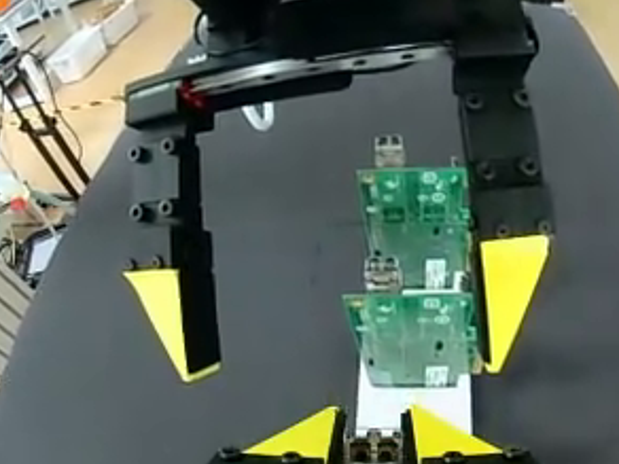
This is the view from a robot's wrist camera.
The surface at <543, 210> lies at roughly 10 cm from the camera.
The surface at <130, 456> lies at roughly 31 cm from the camera.
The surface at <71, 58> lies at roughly 262 cm from the camera.
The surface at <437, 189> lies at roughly 24 cm from the camera.
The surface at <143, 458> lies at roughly 31 cm from the camera.
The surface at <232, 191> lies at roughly 47 cm from the camera.
